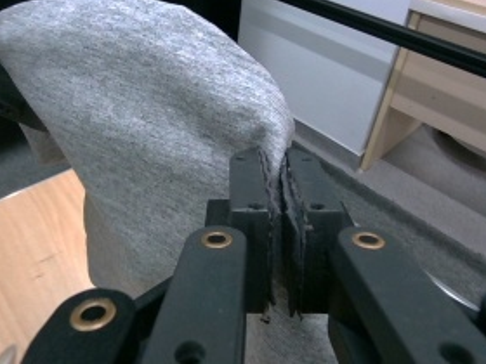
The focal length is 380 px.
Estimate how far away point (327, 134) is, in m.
1.633
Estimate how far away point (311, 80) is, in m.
1.566
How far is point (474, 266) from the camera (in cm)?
123.2
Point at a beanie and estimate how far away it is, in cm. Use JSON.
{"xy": [139, 111], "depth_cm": 12.1}
